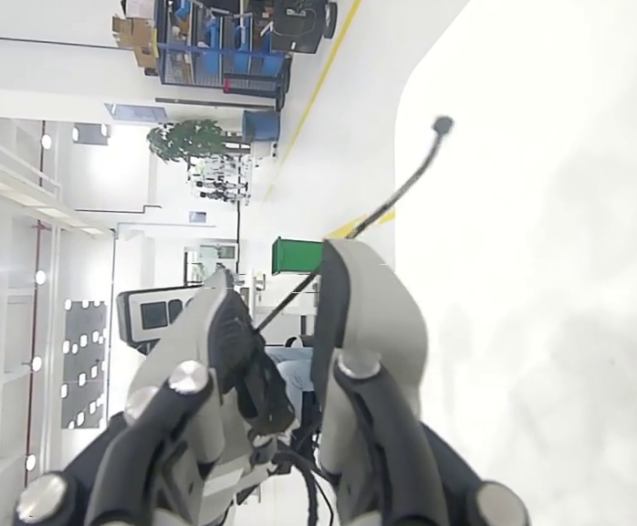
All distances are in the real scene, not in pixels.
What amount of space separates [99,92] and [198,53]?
4.083 feet

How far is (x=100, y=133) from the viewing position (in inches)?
246.53

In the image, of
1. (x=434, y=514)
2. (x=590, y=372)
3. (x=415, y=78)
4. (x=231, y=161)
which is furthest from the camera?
(x=231, y=161)

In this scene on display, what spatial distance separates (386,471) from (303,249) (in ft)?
8.630

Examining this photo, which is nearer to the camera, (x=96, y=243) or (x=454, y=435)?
(x=454, y=435)

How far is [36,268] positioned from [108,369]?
2.081 metres

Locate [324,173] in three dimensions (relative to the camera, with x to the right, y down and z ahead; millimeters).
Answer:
(19, -711, 3285)

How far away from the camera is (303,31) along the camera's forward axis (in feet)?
11.252

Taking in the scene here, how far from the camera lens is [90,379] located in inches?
252.47

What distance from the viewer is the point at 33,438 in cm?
583.4

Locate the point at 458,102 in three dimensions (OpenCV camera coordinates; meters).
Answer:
(0.110, -0.130, 0.349)

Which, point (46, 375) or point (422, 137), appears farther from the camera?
point (46, 375)

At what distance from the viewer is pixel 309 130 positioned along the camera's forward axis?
382.9cm

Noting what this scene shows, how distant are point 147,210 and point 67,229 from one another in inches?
62.00

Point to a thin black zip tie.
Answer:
(414, 173)

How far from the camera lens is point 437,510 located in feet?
0.212

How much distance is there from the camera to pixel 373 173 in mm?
2338

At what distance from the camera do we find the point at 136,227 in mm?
6515
